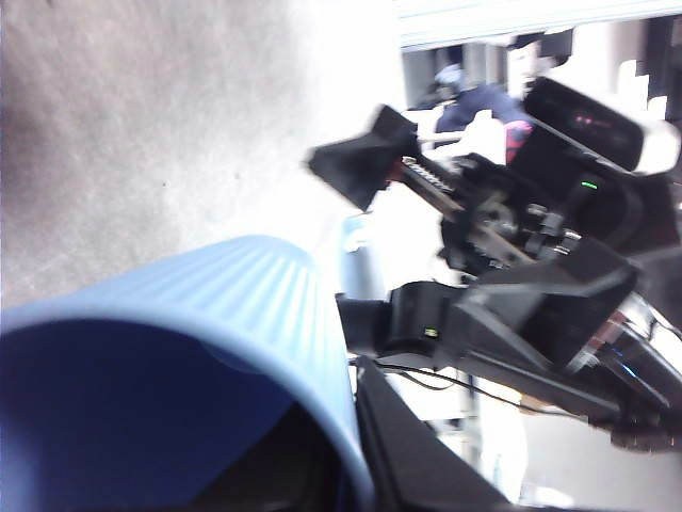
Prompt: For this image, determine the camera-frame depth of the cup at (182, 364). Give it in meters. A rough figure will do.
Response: approximately 0.16 m

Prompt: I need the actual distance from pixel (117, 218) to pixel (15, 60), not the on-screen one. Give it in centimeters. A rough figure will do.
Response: approximately 9 cm

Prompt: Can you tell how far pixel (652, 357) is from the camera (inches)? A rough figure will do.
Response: approximately 10 in

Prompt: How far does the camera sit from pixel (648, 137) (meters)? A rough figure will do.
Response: approximately 0.23 m

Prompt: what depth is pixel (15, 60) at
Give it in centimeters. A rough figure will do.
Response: approximately 21 cm

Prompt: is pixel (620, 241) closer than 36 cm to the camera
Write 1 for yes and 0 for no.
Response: 1

